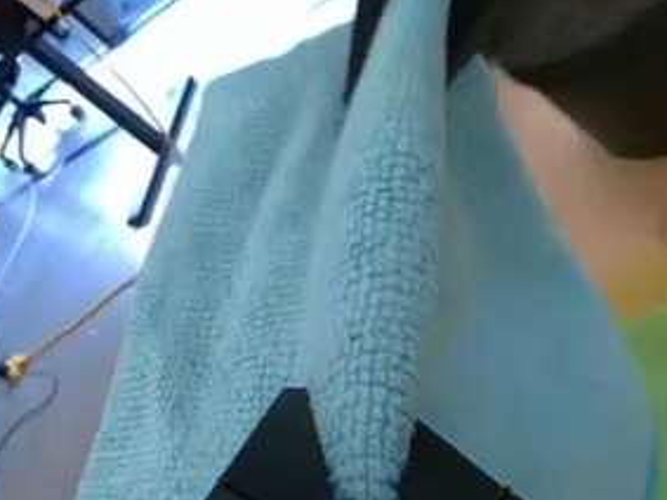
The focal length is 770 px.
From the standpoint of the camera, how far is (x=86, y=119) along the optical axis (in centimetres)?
383.8

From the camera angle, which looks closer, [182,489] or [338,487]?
[338,487]

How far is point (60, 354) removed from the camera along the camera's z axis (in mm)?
2744

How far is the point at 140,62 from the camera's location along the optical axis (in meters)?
3.597

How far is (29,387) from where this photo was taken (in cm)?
276.0

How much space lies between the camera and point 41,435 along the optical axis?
2521 millimetres

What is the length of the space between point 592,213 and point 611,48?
3.92 inches

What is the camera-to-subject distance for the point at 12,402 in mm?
2777

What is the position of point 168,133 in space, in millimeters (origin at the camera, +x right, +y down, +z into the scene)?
(-648, -452, 2961)

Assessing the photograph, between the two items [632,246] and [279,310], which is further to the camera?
[632,246]

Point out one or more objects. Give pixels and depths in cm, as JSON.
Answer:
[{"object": "teal-blue towel", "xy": [368, 371], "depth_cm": 9.8}]

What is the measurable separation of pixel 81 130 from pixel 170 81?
0.826m

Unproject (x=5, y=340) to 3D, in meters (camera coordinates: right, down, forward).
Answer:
(-1.397, 0.385, 3.126)

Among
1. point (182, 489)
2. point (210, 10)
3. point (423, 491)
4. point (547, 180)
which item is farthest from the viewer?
point (210, 10)

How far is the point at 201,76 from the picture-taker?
3020mm

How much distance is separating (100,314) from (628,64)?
2552 millimetres

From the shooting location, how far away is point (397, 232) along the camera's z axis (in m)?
0.115

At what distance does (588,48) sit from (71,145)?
378.5 centimetres
